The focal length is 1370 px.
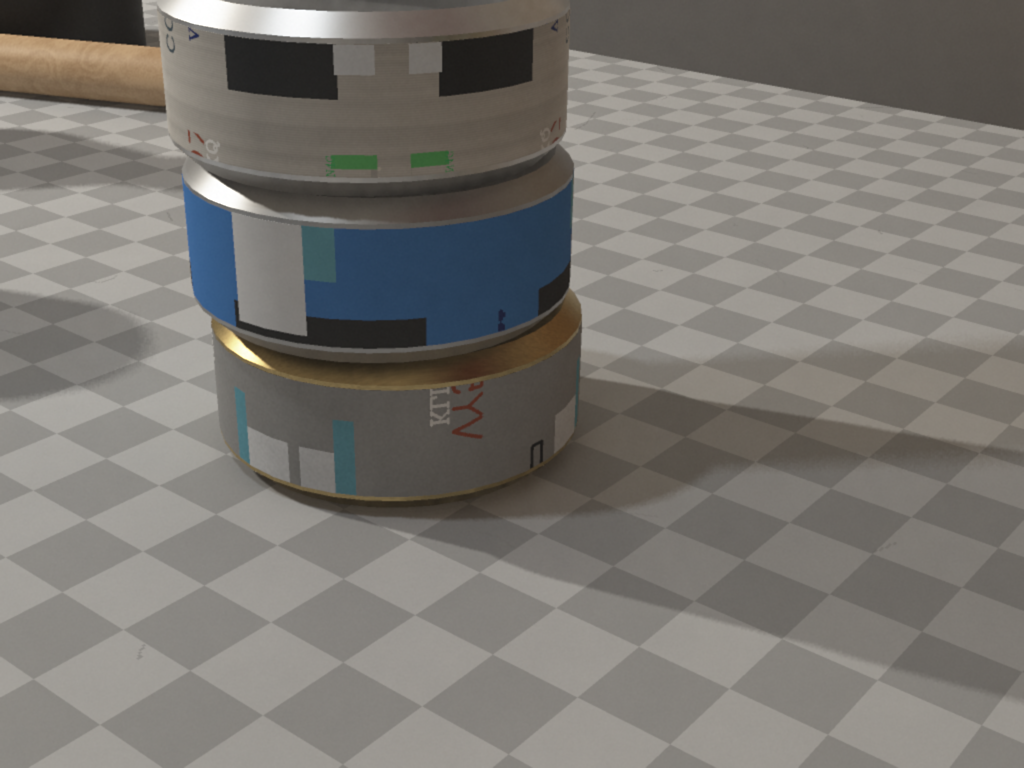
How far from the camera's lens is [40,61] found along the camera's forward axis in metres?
0.60

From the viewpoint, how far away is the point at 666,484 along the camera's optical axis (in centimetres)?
30.6

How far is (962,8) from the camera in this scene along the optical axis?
10.028 feet

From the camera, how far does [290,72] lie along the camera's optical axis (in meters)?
0.25

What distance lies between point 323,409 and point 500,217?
0.05 metres

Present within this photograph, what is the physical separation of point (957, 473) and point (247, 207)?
0.556 feet

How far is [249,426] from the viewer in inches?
11.67

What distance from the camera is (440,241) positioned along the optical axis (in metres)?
0.27

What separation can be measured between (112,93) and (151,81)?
22 millimetres

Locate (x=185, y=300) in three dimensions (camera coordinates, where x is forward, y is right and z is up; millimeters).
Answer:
(400, -95, 24)

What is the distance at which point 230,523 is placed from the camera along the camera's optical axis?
0.947 ft

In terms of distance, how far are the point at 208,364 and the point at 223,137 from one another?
0.358 feet

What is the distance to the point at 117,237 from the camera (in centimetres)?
44.9

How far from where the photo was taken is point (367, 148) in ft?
0.84

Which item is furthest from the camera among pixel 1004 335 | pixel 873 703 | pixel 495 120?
pixel 1004 335

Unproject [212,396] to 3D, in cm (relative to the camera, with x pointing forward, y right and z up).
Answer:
(34.3, -7.5, -0.3)

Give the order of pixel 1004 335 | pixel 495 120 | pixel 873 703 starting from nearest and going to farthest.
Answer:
pixel 873 703 < pixel 495 120 < pixel 1004 335

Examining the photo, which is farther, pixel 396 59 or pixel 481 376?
pixel 481 376

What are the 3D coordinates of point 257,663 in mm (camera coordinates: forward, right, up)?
(246, -46, -50)

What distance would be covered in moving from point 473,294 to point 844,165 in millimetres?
305

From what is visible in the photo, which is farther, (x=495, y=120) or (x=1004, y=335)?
(x=1004, y=335)

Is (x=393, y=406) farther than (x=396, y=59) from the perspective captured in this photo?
Yes

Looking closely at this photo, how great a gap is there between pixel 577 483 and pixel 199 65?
0.12 metres
